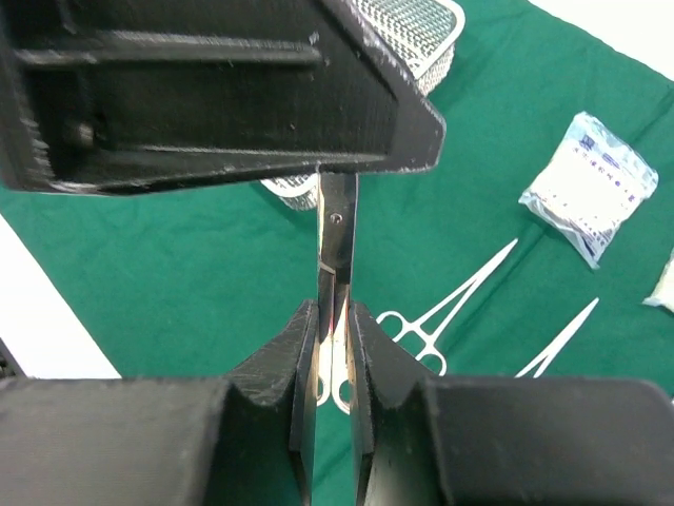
depth of the spot at column 526, row 151
[a] 84 cm
[b] 41 cm
Answer: [b]
depth of the spot at column 345, row 455
[a] 58 cm
[b] 92 cm
[c] 37 cm
Answer: [c]
depth of the spot at column 538, row 85
[a] 43 cm
[b] 11 cm
[c] 21 cm
[d] 5 cm
Answer: [a]
depth of the spot at column 207, row 154
[a] 42 cm
[b] 25 cm
[c] 14 cm
[d] 9 cm
Answer: [d]
depth of the spot at column 166, row 336
[a] 43 cm
[b] 28 cm
Answer: [a]
depth of the spot at column 421, row 112
[a] 5 cm
[b] 23 cm
[c] 9 cm
[d] 14 cm
Answer: [c]
Find the distance between the spot at column 492, row 162 and the camera.
[a] 41 cm
[b] 70 cm
[c] 118 cm
Answer: [a]
